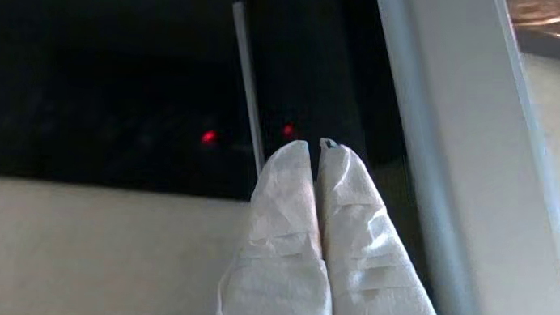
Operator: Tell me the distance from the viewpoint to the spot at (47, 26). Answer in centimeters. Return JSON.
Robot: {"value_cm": 41.5}
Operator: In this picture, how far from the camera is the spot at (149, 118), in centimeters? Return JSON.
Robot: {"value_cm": 40.6}
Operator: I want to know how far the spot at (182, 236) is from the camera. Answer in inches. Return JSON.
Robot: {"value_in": 15.3}
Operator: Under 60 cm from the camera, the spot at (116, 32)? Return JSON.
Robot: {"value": true}
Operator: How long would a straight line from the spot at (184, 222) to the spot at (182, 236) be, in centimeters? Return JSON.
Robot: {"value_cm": 1.1}
